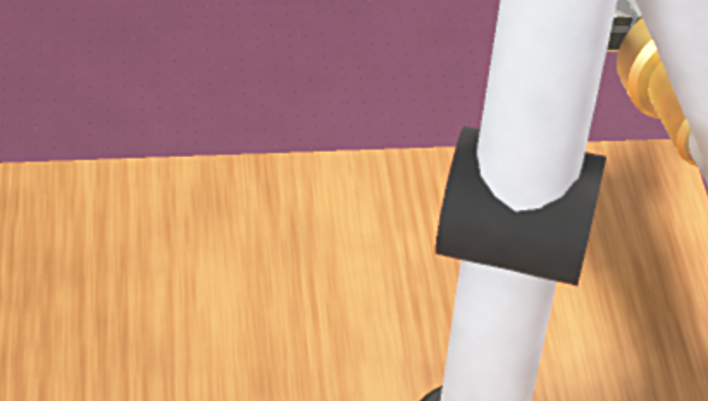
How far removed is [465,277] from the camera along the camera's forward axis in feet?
2.37

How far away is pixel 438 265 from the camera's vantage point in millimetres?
934

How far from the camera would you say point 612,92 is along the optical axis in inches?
79.87

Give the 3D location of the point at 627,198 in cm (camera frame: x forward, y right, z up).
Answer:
(97.5, 15.4, 0.1)

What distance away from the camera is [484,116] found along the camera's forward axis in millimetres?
665

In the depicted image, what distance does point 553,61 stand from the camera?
62.2 centimetres

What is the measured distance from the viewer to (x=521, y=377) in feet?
2.48

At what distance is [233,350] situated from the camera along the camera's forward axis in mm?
888

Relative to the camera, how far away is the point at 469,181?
26.66 inches

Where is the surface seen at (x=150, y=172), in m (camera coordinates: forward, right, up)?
(0.970, -0.114, 0.015)

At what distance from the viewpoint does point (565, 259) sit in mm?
677
